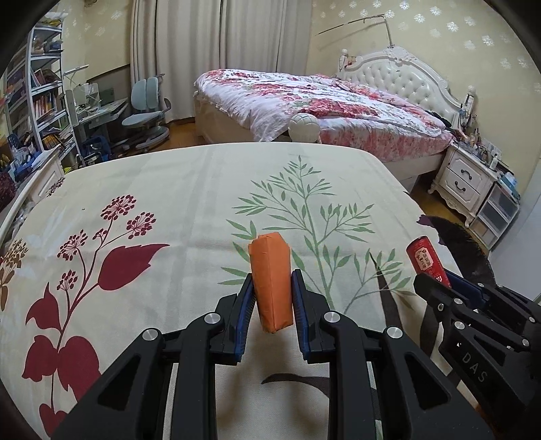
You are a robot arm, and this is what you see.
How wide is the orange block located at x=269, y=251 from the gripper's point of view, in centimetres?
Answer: About 1.9 cm.
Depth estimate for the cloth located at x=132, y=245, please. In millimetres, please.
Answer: About 180 mm.
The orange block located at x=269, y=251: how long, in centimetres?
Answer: About 4.9 cm.
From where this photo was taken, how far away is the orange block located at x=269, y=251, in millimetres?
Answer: About 103 mm.
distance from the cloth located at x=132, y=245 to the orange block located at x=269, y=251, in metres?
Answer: About 0.163 m.
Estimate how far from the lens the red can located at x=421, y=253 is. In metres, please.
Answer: About 0.131 m.
